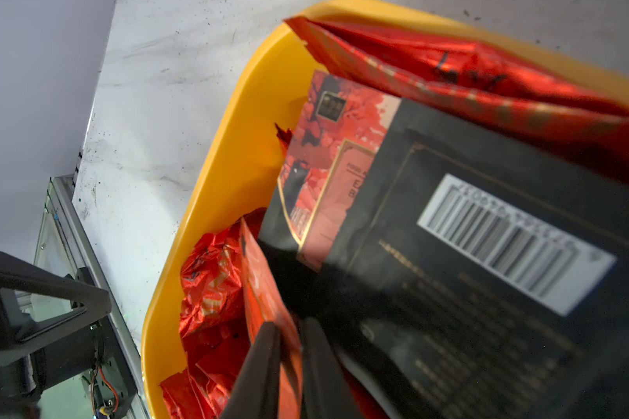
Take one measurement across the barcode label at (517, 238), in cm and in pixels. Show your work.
Real size: about 1.6 cm
Edge pixels: (496, 275), (531, 215)
Size in pixels = sqrt((531 - 496)^2 + (275 - 215)^2) = 69 px
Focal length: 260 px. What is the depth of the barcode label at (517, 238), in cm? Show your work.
Distance from the camera = focal length * real size / size in pixels = 260 * 1.6 / 69 = 6.0 cm
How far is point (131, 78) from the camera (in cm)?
32.9
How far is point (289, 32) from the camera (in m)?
0.11
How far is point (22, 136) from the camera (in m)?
0.45
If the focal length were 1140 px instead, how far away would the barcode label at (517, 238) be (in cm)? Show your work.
Distance from the camera = focal length * real size / size in pixels = 1140 * 1.6 / 69 = 26.4 cm
